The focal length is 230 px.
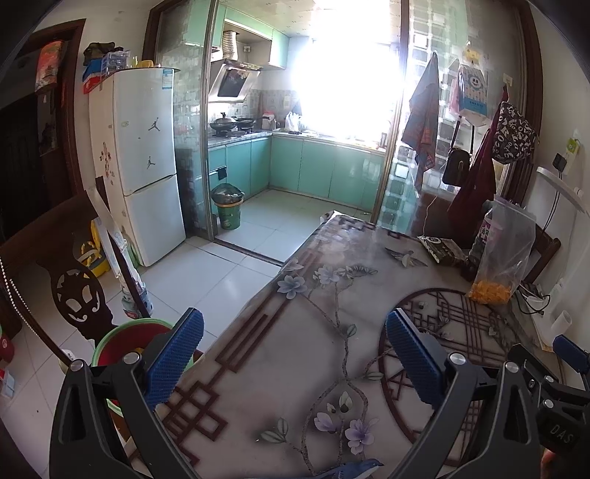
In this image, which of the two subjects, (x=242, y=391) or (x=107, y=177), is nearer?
(x=242, y=391)

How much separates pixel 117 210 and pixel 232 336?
1587 mm

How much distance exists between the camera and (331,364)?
31.7 centimetres

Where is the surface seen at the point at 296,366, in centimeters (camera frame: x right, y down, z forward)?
(0.2, 17.9, 31.2)

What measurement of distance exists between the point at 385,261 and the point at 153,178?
1549 mm

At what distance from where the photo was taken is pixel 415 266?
54.7 centimetres

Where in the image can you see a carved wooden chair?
(73, 295)

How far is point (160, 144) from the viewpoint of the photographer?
4.122ft

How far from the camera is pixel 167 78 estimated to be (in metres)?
1.036

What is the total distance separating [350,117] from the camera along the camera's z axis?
8.256 feet

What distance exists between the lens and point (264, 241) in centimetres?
192.9

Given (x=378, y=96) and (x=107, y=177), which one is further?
(x=378, y=96)

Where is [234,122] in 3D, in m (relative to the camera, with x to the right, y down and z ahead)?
(-0.668, -1.380, 2.138)

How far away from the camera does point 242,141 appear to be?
2140 millimetres

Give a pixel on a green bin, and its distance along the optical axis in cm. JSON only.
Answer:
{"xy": [227, 210], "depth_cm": 195.3}

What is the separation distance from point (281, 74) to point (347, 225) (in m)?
3.105

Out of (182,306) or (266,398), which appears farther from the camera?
(182,306)

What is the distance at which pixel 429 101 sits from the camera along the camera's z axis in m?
0.733

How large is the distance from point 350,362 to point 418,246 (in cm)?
46.6
